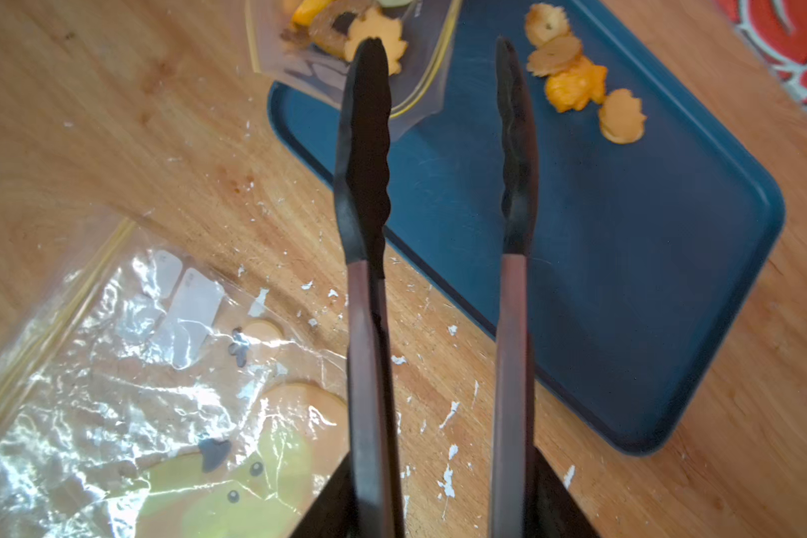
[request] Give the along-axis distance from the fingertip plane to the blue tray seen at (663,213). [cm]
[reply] 22.3
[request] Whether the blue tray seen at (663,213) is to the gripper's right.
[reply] Yes
